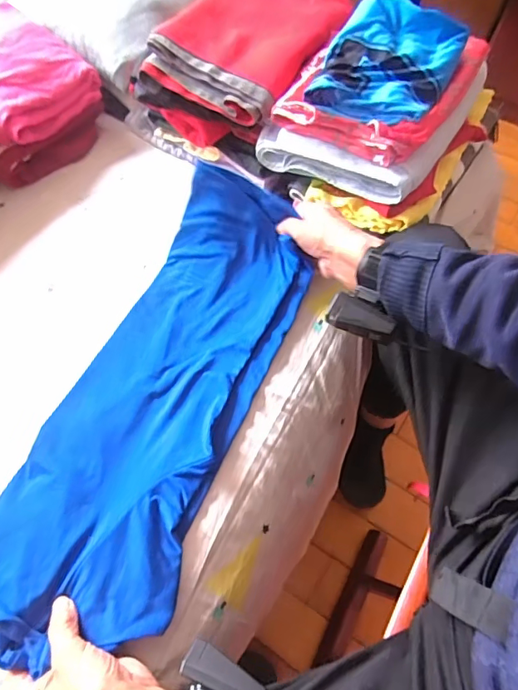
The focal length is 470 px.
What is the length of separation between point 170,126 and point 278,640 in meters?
0.837

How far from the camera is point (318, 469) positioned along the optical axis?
0.575 meters

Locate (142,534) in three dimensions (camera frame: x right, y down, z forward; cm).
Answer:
(-11.4, 18.6, 45.3)

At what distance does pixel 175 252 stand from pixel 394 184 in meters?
0.287

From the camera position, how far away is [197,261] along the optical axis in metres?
0.617

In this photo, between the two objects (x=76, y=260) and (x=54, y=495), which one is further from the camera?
(x=76, y=260)

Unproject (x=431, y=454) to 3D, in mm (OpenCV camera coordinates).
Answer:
(195, 125, 540)

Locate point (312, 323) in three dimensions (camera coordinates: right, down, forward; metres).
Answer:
(0.066, -0.026, 0.602)

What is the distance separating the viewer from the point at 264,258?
2.011ft

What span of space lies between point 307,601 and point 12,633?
53.7 cm

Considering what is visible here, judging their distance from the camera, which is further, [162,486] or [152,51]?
[152,51]

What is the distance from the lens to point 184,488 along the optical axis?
18.82 inches

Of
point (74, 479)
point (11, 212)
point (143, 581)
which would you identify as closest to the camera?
point (143, 581)

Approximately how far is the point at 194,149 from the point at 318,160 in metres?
0.218

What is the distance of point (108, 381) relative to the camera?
544mm

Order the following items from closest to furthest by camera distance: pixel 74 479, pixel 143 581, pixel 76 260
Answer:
pixel 143 581
pixel 74 479
pixel 76 260

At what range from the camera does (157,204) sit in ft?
2.305

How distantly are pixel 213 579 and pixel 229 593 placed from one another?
24mm

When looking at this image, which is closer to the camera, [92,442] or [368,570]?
[92,442]

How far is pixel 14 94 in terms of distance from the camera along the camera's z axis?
66.7 cm

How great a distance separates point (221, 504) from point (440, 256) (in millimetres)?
321

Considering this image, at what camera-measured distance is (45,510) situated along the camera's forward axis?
0.454 metres

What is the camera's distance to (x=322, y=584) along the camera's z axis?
80.5cm
